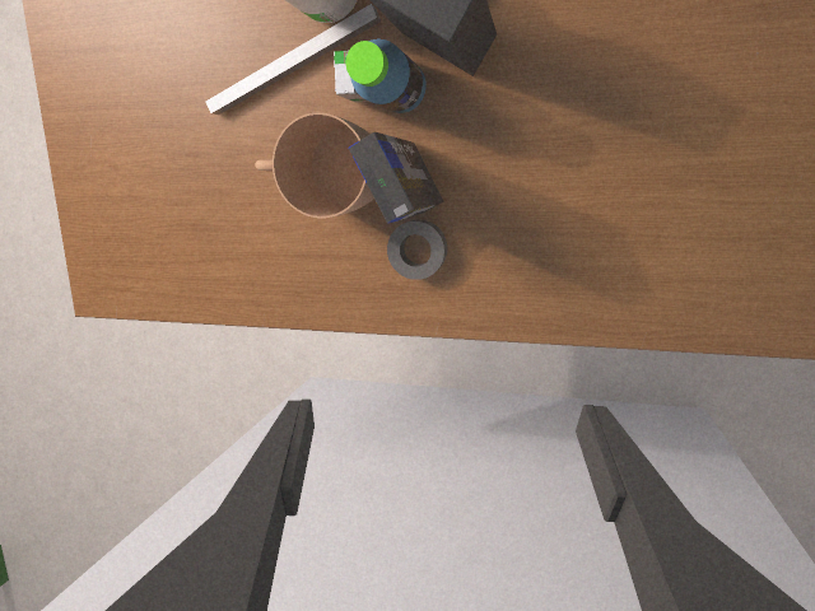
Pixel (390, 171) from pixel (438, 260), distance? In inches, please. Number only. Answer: 5.5
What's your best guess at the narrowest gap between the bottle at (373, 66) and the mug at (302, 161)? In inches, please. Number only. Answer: 1.0
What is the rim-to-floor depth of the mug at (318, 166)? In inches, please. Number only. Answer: 2.9
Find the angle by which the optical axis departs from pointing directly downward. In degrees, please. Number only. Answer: 19
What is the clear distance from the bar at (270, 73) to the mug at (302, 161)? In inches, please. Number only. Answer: 2.6
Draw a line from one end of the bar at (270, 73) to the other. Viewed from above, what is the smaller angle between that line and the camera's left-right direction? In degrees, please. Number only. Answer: 23
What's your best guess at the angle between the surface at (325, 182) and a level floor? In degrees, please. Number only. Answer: 0
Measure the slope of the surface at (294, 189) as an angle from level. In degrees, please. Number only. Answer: 88
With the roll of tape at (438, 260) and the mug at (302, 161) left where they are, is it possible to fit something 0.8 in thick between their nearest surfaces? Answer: Yes.
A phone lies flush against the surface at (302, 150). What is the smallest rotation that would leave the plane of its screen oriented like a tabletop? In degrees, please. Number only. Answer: 85
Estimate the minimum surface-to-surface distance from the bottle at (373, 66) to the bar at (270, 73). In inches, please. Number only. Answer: 1.4
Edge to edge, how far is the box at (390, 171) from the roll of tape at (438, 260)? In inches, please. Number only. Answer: 0.3
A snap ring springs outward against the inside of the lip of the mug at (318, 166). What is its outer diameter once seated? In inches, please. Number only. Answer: 3.4
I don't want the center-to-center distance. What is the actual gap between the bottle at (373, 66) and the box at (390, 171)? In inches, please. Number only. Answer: 1.1
